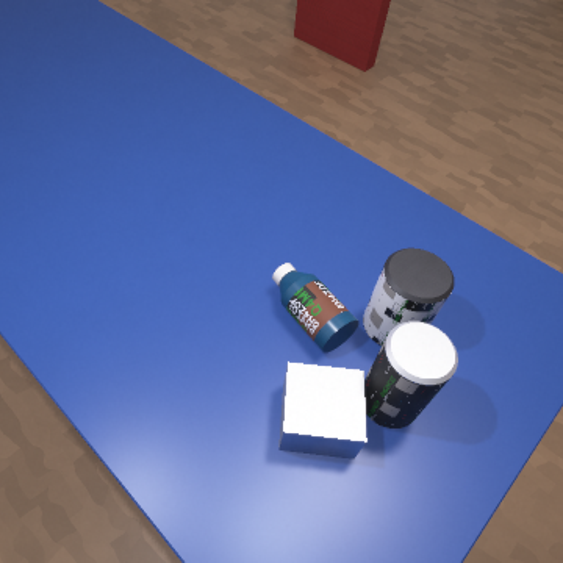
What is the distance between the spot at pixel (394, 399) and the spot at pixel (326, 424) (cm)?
7

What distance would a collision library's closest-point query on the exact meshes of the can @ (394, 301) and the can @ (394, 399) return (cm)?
3

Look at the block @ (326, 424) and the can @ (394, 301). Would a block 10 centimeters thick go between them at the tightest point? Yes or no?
No

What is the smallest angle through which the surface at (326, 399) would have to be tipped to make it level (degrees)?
0

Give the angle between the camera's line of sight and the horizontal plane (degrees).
53

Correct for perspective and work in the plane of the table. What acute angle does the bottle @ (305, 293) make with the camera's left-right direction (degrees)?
53

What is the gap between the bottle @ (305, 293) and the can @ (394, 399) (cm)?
5

